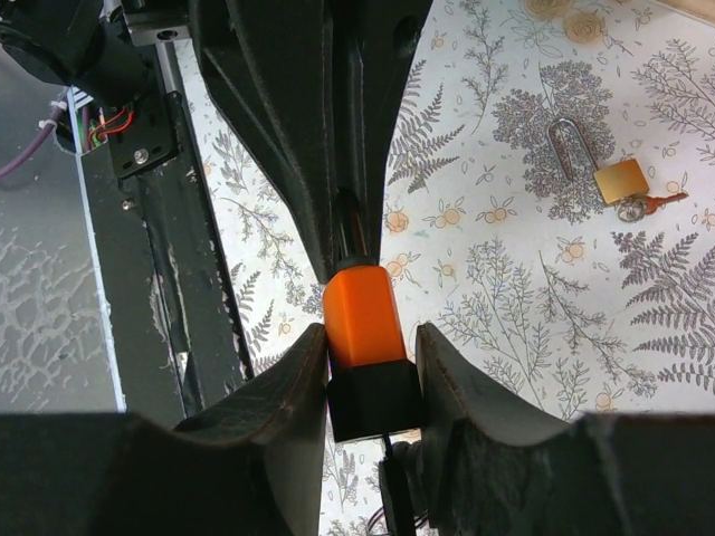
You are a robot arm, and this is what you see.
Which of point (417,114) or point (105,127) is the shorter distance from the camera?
point (417,114)
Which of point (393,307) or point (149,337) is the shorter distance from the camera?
point (393,307)
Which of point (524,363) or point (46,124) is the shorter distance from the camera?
point (524,363)
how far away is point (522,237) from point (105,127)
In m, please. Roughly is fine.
0.42 m
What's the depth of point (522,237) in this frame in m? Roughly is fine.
0.36 m
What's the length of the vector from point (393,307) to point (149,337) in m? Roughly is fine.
0.37 m
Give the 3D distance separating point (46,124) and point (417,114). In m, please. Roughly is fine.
0.40 m
